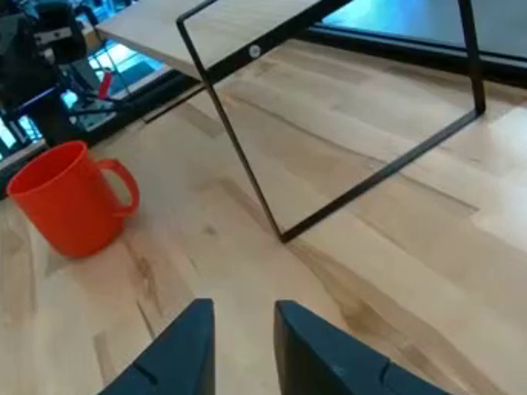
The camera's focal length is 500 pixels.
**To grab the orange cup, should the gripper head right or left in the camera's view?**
left

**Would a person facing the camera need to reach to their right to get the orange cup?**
yes

